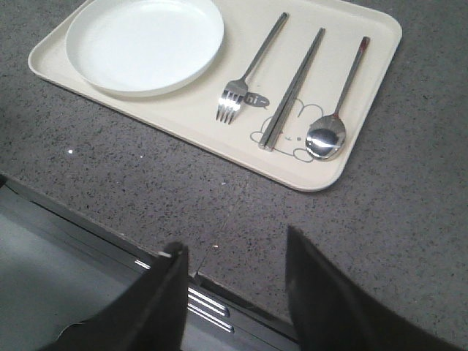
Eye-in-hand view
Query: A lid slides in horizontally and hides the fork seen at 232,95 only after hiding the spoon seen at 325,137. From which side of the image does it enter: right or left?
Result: right
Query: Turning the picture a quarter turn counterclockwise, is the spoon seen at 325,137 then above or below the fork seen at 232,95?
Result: above
